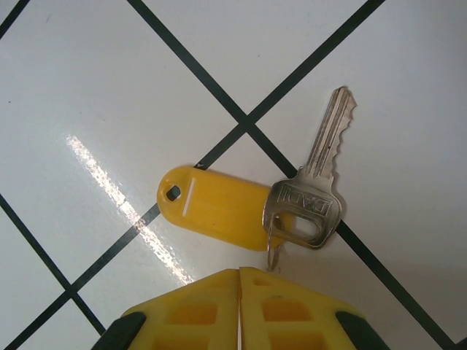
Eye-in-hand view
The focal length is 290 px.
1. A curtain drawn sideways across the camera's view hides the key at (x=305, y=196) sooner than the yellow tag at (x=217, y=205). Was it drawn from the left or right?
right
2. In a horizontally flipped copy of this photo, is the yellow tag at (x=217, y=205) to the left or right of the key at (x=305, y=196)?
right
